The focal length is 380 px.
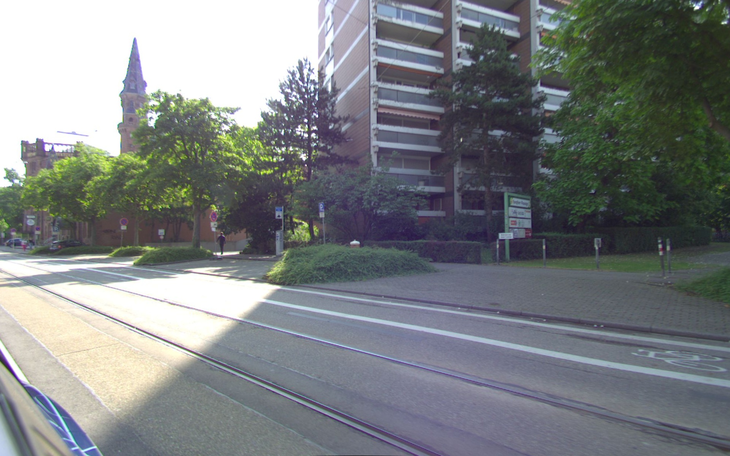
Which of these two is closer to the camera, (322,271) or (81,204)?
(322,271)

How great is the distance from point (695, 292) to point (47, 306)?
14112mm

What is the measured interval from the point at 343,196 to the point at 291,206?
4535 mm

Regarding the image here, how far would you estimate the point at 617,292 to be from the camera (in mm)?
8855

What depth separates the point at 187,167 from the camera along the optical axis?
67.8ft

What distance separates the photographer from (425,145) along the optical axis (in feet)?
81.8

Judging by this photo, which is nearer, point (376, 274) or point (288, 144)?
point (376, 274)

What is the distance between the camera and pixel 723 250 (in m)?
18.6

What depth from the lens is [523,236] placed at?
21643 mm

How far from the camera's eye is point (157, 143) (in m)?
21.6

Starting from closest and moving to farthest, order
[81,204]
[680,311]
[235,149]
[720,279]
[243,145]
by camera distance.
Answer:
[680,311]
[720,279]
[235,149]
[243,145]
[81,204]

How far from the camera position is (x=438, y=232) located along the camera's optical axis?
21744mm

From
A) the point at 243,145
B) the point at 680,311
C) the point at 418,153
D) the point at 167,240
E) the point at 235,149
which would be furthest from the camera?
the point at 167,240

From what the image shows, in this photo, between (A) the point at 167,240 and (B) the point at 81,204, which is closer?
(B) the point at 81,204

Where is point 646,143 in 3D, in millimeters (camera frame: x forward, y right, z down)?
(15385, 11659, -3299)

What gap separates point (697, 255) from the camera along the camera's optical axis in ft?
54.3

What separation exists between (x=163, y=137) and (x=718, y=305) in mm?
24249

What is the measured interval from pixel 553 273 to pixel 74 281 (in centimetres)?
1575

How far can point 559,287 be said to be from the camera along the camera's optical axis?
9700 millimetres

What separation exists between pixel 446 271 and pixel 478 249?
14.5 feet

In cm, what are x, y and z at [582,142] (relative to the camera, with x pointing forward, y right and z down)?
(2072, 1217, -448)

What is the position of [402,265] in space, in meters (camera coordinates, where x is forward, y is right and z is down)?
(11.82, 1.35, 1.18)

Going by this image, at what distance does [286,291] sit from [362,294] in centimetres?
219
